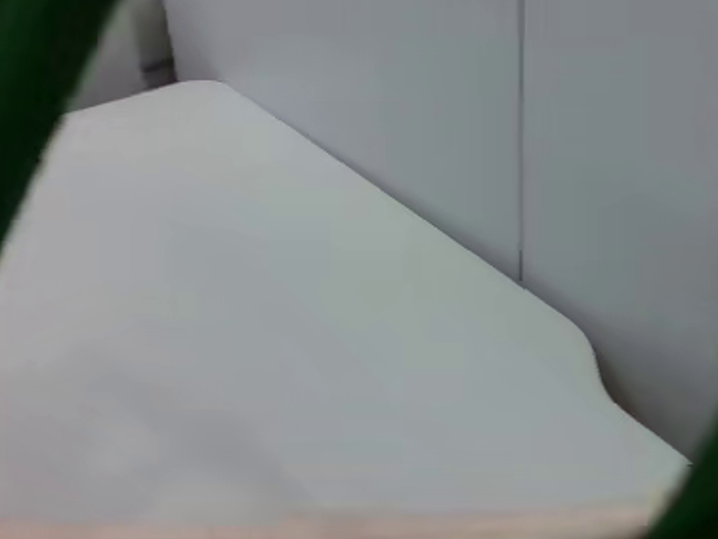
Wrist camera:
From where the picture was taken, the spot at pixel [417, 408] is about 0.458 m away.
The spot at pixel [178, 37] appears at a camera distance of 0.821 m.
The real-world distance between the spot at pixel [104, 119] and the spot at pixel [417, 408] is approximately 0.355 m.
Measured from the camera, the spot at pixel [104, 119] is 0.725 m away.
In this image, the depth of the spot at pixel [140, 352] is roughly 0.505 m.
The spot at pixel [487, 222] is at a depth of 0.547 m.
